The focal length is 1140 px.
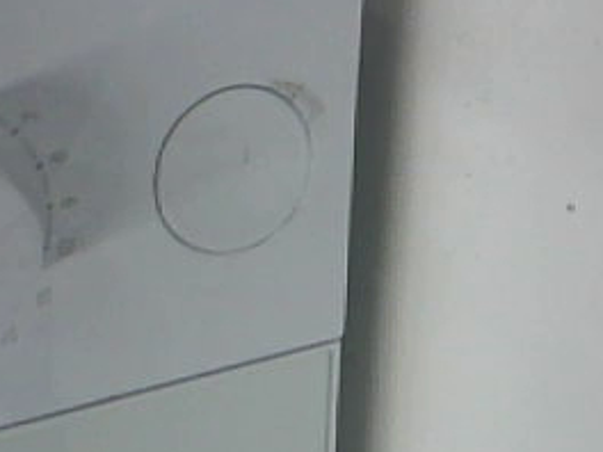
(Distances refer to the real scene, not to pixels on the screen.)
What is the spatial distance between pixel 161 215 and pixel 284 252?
0.03 m

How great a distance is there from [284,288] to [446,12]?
0.213 ft

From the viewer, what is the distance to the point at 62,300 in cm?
21.9

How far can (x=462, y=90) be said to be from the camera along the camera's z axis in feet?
0.74

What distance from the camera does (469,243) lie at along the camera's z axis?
0.751ft

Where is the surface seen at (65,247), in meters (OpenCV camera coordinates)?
(-0.045, 0.004, 0.215)

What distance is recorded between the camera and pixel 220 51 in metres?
0.21

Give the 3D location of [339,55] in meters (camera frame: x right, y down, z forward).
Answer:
(0.007, -0.033, 0.226)

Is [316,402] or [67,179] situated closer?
[67,179]

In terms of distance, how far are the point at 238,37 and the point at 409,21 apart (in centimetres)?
4.1

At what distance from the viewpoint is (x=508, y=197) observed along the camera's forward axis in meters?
0.21

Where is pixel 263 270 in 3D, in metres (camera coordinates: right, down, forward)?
(-0.008, 0.009, 0.238)

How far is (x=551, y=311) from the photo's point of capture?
20.6 cm

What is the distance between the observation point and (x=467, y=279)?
0.23 metres

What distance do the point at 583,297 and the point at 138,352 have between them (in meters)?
0.09

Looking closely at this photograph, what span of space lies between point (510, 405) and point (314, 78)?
7.4 cm

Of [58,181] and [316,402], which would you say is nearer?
[58,181]

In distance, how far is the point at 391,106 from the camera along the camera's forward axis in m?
0.25

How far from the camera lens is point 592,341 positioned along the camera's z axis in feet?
0.64
